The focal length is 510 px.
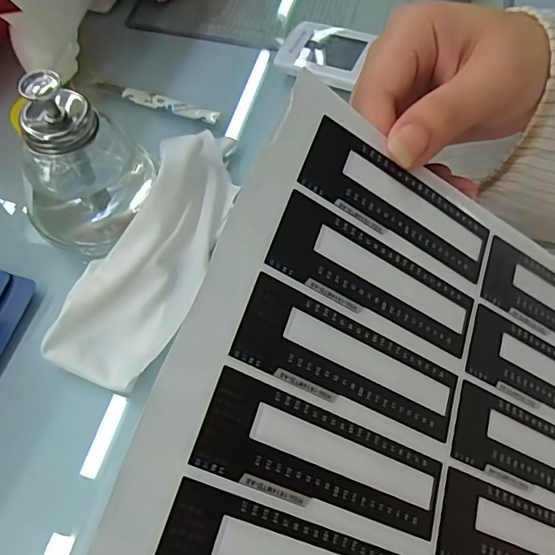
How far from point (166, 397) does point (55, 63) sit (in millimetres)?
329

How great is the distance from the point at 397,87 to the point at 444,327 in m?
0.097

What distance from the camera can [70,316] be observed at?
283 mm

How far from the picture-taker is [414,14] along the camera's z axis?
0.209m

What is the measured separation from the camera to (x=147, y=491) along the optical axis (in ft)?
0.437

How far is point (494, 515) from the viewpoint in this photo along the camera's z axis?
182 millimetres

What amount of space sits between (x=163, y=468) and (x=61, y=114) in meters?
0.205

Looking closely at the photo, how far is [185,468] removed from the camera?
0.139 m

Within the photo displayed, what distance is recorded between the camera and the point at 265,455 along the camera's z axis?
0.151 metres

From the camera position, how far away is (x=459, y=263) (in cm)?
20.5

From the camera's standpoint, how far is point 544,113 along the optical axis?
22.1 centimetres

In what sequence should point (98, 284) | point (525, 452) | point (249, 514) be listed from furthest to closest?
point (98, 284)
point (525, 452)
point (249, 514)

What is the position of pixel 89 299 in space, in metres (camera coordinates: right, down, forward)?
(-0.106, 0.012, 0.287)

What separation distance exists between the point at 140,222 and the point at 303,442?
0.187 meters

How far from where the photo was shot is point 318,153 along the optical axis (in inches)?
7.25

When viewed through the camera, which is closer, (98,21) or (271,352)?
(271,352)

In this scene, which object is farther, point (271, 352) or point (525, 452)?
point (525, 452)

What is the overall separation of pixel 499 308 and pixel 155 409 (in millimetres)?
145

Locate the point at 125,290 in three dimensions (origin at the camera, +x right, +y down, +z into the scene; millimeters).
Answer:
(-88, 8, 294)

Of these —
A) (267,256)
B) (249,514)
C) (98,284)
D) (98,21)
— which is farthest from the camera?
(98,21)

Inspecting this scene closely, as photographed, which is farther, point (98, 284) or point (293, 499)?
point (98, 284)

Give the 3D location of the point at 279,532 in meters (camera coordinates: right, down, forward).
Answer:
(0.000, 0.073, 0.146)

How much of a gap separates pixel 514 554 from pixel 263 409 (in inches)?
4.28
